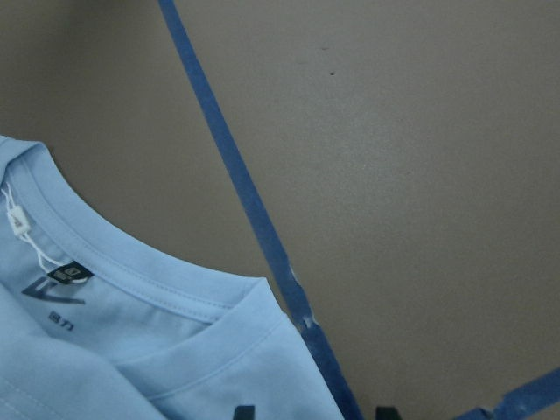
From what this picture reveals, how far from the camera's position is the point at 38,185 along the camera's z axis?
22.9 cm

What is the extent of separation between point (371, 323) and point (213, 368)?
71 mm

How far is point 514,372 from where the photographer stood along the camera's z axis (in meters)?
0.161

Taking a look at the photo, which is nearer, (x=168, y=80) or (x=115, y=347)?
(x=115, y=347)

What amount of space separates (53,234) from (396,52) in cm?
21.9

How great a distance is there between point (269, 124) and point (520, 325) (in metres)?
0.156

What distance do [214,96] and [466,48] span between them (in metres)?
0.151

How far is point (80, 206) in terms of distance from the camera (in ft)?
0.722

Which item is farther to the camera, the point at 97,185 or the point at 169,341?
the point at 97,185

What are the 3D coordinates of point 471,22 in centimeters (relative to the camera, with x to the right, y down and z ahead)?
(11.5, -11.3, 24.4)

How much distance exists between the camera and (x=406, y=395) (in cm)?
16.3

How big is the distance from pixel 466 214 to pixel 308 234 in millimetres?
76

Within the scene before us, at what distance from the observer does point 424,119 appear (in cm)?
21.8

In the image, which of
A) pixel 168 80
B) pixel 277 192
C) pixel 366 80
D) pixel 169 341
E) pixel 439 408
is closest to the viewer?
pixel 439 408

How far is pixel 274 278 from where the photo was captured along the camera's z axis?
0.191 meters

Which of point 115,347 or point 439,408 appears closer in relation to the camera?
point 439,408

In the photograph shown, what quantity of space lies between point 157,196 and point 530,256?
18.5cm

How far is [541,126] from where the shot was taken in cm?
20.7

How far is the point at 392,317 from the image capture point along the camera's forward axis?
0.579 ft

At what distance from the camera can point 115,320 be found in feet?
0.622

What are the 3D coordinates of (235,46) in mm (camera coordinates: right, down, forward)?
(-29, -104, 260)

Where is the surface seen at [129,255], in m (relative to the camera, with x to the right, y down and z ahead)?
(-0.077, 0.024, 0.204)

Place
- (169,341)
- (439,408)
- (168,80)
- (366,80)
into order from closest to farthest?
1. (439,408)
2. (169,341)
3. (366,80)
4. (168,80)
